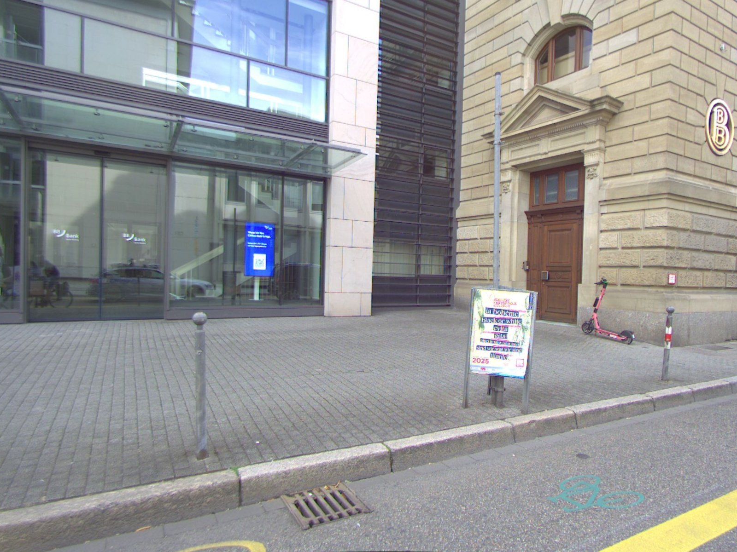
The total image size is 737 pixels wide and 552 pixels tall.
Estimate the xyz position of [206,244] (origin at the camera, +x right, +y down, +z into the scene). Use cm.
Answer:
(-1029, -195, 2942)

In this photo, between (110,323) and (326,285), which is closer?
(110,323)

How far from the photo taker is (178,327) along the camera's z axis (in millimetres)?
8647

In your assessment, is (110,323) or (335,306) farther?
(335,306)

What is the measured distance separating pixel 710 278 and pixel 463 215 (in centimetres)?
647

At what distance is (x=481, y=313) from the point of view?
4.70 m

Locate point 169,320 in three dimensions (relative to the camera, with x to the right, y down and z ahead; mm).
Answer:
(-4031, 872, 9427)

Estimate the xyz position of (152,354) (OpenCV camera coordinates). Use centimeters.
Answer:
(-293, 103, 632)

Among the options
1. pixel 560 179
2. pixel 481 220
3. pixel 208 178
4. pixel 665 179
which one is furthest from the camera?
pixel 208 178

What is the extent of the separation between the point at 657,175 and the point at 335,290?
24.7 ft

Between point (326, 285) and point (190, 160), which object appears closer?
point (190, 160)

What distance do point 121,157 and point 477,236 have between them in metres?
9.20

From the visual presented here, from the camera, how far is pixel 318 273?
459 inches

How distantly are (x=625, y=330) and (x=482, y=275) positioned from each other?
4.78 metres

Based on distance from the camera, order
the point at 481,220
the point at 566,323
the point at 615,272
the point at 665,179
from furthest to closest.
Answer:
the point at 481,220, the point at 566,323, the point at 615,272, the point at 665,179

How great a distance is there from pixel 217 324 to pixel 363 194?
4860 mm

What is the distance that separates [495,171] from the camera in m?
4.93

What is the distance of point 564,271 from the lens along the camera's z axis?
11.5 metres

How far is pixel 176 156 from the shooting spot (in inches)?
390

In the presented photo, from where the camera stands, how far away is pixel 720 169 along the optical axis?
33.4 feet

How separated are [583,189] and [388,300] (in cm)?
590

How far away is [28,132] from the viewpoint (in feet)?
28.1

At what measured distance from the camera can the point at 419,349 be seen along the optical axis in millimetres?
7318
